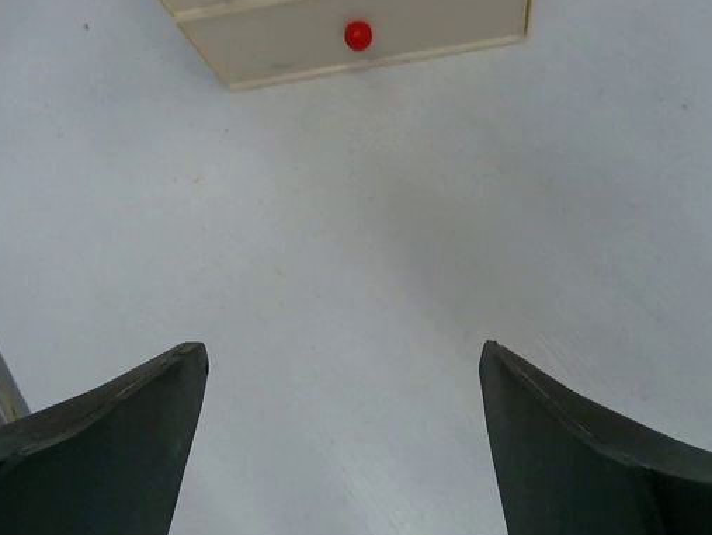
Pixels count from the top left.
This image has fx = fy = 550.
Need depth of the point at 229,94 from the camera. Give it in mm. Roughly is fine. Digits only. Answer: 441
For the point at 555,134 and the point at 101,421, how much farther from the camera is the first? Give it in mm. Roughly is fine. Digits only. Answer: 278
Which of the point at 436,461 and the point at 117,34 is at the front, depth-wise? Answer: point at 436,461
Verify: the point at 627,405 has smaller depth from the camera than the point at 311,79. Reply YES or NO. Answer: YES.
I'm wondering how far the point at 117,34 is from the point at 627,405. Give it in mm. Roughly is fine. Digits only. Answer: 493
Taking depth into account, what's the distance between the point at 229,94 and the point at 101,421? Give it in mm. Roughly is fine. Digits only. Answer: 389
